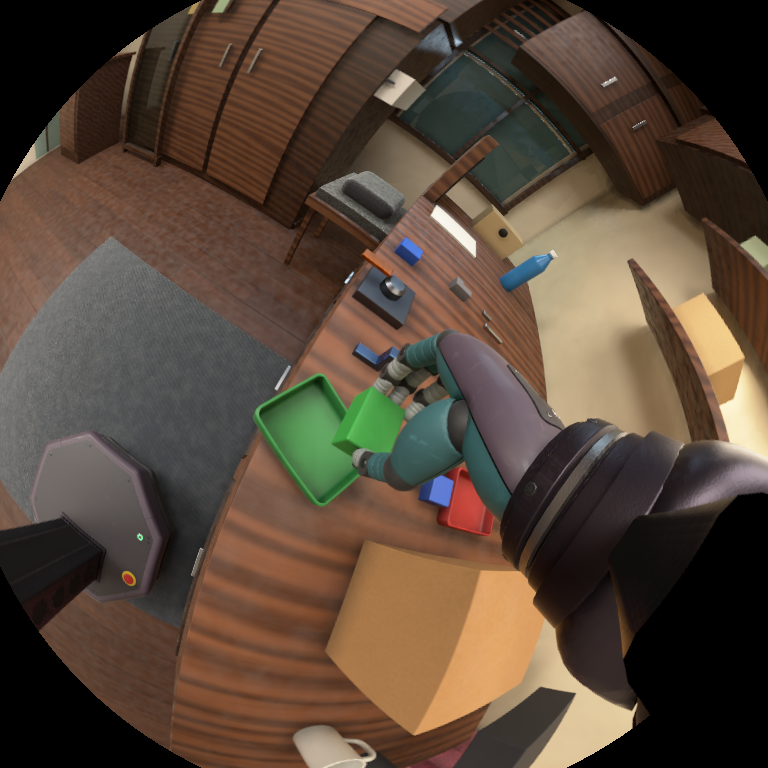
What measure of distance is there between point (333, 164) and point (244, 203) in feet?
2.13

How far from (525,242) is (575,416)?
151.6cm

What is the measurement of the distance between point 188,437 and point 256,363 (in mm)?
429

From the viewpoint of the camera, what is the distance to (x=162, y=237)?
84.9cm

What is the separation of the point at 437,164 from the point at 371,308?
5.556 ft

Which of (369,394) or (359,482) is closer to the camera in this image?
(369,394)

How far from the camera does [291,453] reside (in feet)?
0.90

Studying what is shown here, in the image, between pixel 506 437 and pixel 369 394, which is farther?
pixel 369 394

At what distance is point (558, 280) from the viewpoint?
3.635 ft

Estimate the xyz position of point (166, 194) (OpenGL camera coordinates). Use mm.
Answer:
(-1390, 1211, -879)

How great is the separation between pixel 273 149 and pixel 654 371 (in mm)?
1971

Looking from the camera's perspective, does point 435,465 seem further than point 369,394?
No

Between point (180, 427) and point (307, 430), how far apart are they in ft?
2.69

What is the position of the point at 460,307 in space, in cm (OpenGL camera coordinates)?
(19.4, 19.4, -61.2)

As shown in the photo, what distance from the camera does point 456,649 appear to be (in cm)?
11.4

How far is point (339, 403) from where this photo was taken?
30.7cm

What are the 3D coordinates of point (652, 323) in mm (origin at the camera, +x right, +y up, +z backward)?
(855, 193, -475)

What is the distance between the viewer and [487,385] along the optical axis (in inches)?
3.62

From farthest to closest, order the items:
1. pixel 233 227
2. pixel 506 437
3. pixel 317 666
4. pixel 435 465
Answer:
pixel 233 227
pixel 317 666
pixel 435 465
pixel 506 437

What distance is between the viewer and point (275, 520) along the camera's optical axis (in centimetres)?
24.0

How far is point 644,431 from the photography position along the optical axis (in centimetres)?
47.2

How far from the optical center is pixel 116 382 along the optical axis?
61.0 cm

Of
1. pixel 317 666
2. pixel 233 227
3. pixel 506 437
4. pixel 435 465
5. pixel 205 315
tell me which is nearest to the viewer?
pixel 506 437
